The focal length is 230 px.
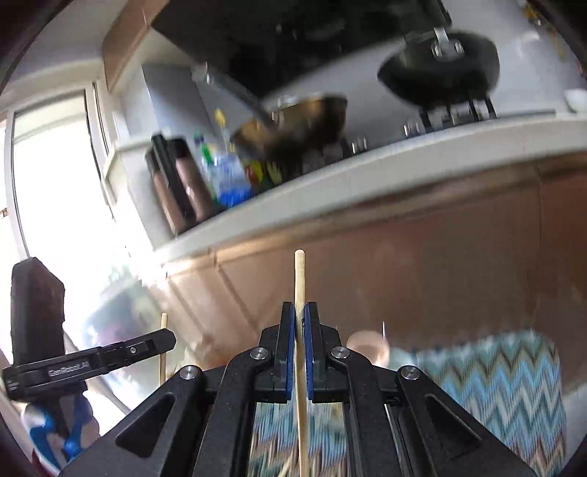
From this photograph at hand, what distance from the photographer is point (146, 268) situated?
60.7cm

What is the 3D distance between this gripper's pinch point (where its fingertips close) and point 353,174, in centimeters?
18.3

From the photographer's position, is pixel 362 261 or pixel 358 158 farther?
pixel 362 261

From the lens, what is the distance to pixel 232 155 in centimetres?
65.4

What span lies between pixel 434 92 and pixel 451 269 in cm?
35.5

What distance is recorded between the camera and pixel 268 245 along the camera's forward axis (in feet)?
1.176

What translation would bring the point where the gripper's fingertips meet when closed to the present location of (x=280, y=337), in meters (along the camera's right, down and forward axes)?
(-0.009, 0.002, -0.035)

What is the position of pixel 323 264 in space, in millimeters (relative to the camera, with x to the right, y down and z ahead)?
(36, 21, 333)

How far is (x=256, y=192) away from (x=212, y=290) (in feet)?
1.160

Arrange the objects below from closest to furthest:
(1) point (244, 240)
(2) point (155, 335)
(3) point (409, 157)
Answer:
(2) point (155, 335) → (3) point (409, 157) → (1) point (244, 240)

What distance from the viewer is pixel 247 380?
6.5 centimetres

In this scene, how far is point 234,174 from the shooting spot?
0.642 metres

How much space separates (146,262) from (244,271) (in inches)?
16.08

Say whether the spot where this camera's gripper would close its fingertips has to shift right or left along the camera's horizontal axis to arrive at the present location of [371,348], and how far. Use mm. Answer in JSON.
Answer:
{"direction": "right", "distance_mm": 78}

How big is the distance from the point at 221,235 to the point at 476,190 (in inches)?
15.46

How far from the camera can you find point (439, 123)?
0.409 metres

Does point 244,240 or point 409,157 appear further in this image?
point 244,240

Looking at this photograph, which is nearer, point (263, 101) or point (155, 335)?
point (155, 335)

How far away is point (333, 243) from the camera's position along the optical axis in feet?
1.019

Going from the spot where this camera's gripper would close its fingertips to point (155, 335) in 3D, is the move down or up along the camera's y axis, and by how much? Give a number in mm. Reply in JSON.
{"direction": "down", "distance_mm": 28}

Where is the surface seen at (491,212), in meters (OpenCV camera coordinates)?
(0.235, -0.045, 0.199)

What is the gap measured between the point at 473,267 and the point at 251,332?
0.470 metres

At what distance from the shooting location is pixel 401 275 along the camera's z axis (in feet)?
0.954

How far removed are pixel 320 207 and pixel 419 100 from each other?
0.368 metres

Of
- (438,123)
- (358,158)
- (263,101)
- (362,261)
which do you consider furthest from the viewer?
(263,101)

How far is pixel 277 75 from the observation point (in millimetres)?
660

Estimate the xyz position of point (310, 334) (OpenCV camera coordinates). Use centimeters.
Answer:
(0.5, 3.7, 9.4)
